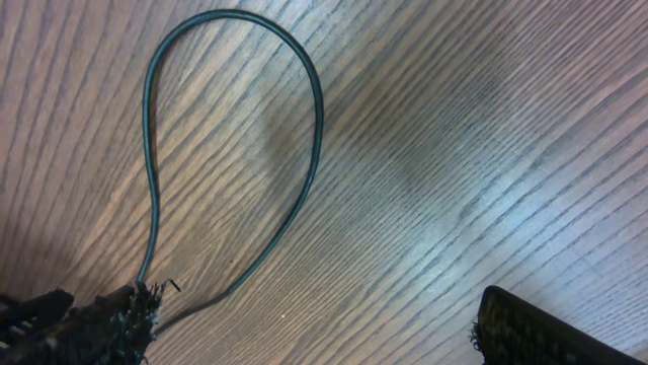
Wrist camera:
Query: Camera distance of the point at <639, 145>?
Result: about 0.165m
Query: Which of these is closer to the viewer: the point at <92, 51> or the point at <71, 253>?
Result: the point at <92, 51>
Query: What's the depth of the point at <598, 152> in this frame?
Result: about 0.168m
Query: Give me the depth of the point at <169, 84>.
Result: about 0.180m
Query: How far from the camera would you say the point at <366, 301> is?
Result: about 0.223m
